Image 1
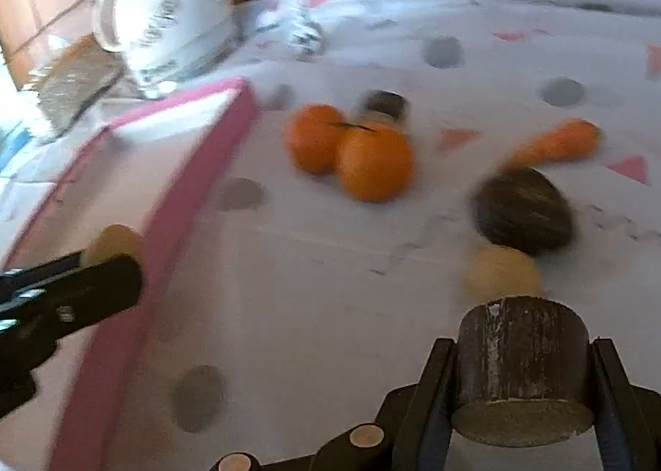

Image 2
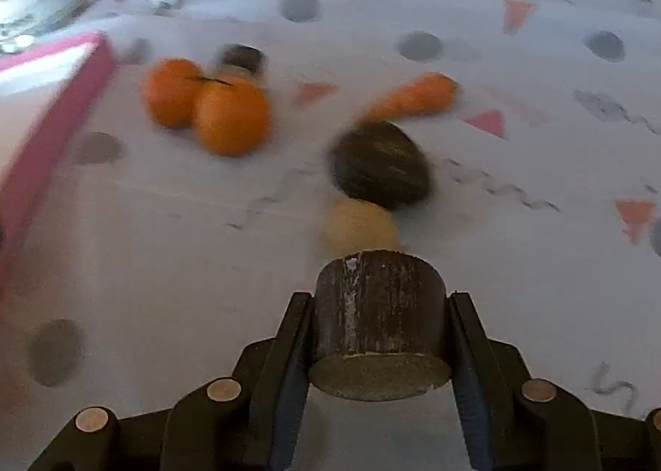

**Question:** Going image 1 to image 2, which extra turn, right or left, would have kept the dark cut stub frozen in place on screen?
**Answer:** left

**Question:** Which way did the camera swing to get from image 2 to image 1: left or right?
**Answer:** left

